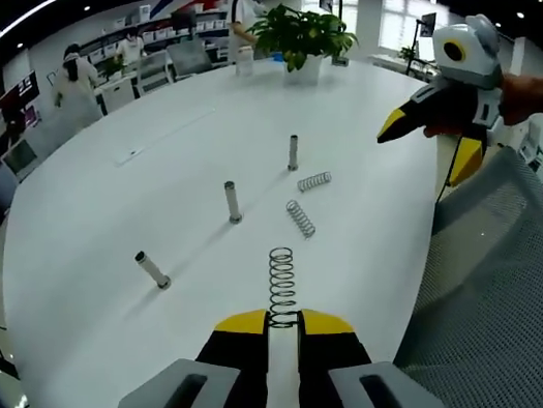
Does the surface at (373,159) sit beyond the 23 centimeters mark from the camera?
yes
The surface at (114,268): less than 10 centimeters from camera?
no
From this vantage point, how far off is the surface at (188,201)? [cm]
approx. 30.6 centimeters
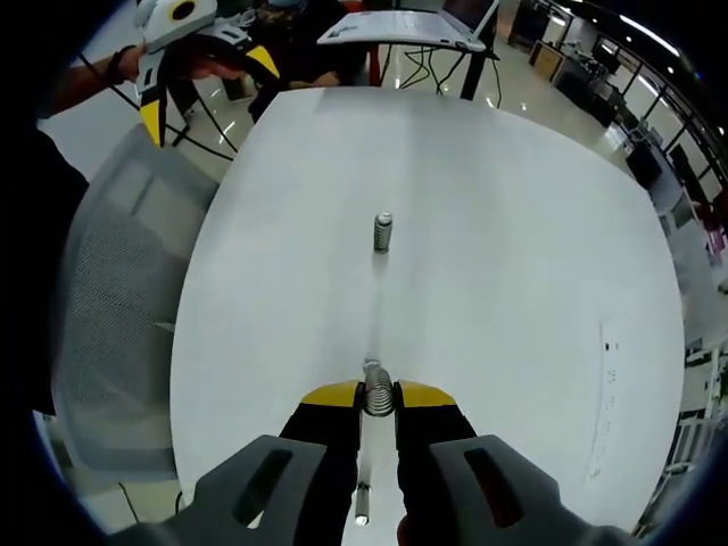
Does the surface at (562,166) sit beyond the 79 centimeters mark from the camera?
no
The spring at (375,388): less than 24 centimeters from camera?
yes
From this vantage point, how far off is the surface at (269,286)? [cm]
approx. 23.5 centimeters
